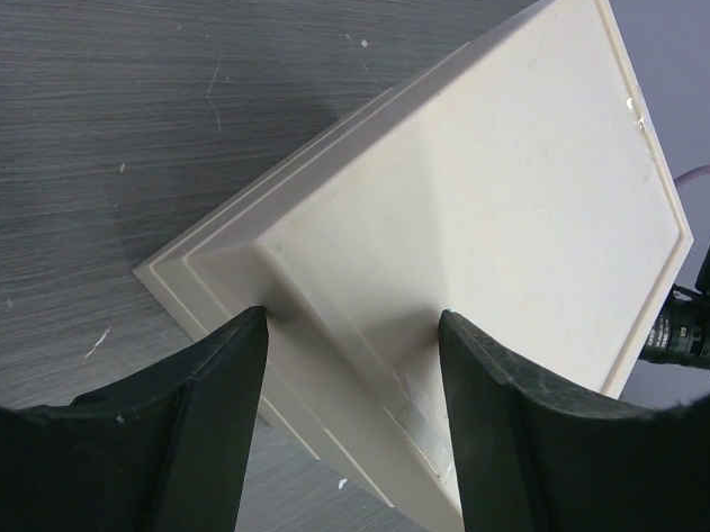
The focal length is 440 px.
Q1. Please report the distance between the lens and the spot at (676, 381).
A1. In this image, the depth of the spot at (676, 381) is roughly 690mm.

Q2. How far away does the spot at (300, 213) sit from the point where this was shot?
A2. The camera is separated from the spot at (300, 213) by 119mm.

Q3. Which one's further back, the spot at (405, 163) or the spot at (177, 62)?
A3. Depth comparison of the spot at (405, 163) and the spot at (177, 62): the farther is the spot at (177, 62).

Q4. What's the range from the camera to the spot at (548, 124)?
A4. The camera depth at the spot at (548, 124) is 186mm.

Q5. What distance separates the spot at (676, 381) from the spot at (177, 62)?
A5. A straight line from the spot at (676, 381) to the spot at (177, 62) would be 812mm long.

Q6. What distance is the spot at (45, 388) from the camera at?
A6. The depth of the spot at (45, 388) is 281mm.

